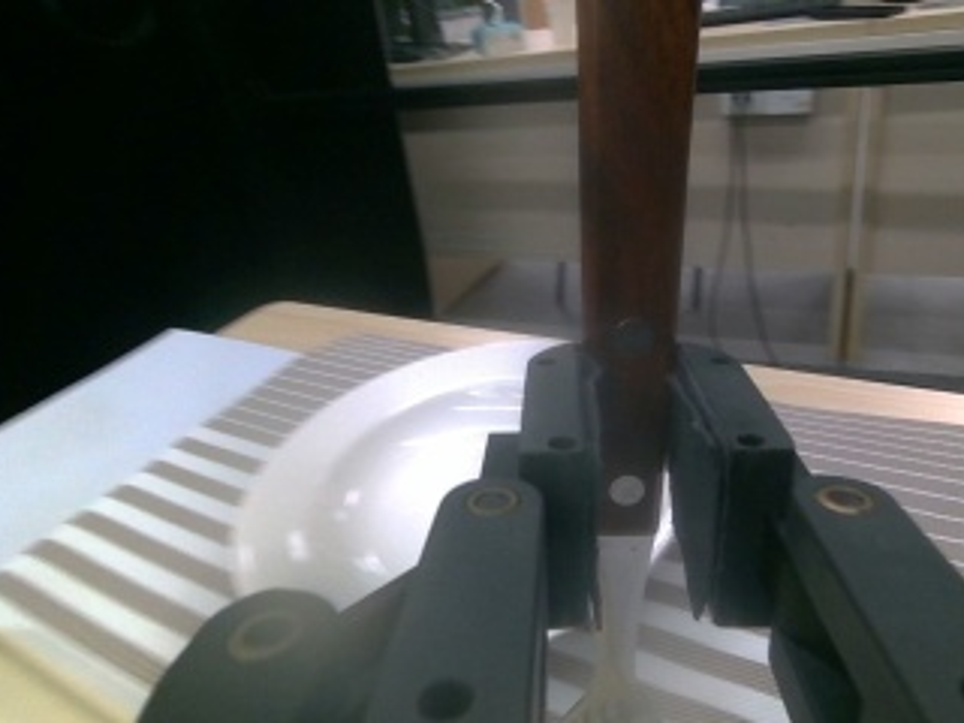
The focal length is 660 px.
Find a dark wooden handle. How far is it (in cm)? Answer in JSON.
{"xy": [637, 34], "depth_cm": 7.1}
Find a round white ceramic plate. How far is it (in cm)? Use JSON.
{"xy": [350, 489], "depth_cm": 33.1}
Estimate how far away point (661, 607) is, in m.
0.264
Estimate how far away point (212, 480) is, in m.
0.379
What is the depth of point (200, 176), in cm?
138.1
